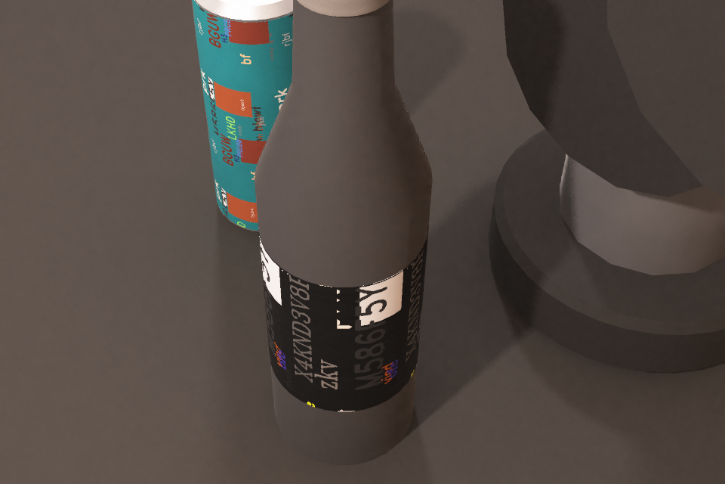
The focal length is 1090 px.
What is the Euclidean distance between the spot at pixel (316, 383) and the spot at pixel (78, 183)? I need it in cm. Number only.
Answer:
21.3
Depth to the spot at pixel (195, 468), please. I need it in cm. Number only.
Answer:
44.9
What distance separates the spot at pixel (418, 249) from the camera? I need it in cm. Number only.
Answer:
37.3
What is the depth value of the spot at pixel (316, 383)? I need it in cm. Number only.
Answer:
40.9
